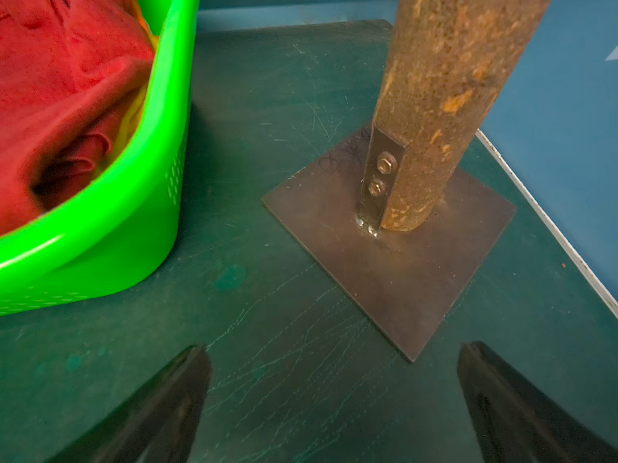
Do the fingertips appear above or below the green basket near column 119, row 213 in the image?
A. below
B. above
A
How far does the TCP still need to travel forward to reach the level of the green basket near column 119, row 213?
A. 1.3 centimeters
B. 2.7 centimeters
B
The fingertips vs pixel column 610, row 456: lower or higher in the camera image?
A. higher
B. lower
A
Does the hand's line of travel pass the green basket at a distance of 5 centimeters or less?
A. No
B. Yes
A
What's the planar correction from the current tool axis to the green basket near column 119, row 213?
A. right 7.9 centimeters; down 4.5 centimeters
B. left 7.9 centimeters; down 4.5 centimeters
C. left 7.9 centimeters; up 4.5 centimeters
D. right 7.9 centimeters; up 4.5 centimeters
C
